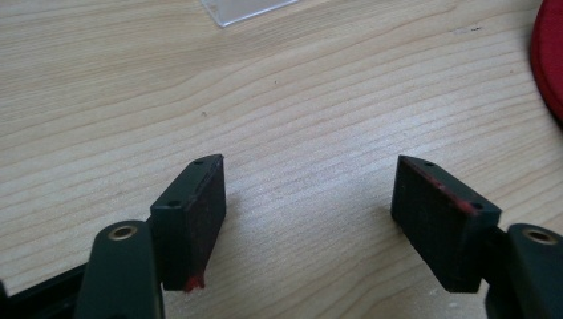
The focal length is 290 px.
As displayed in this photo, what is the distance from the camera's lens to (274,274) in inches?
2.85

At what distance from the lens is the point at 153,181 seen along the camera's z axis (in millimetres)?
77
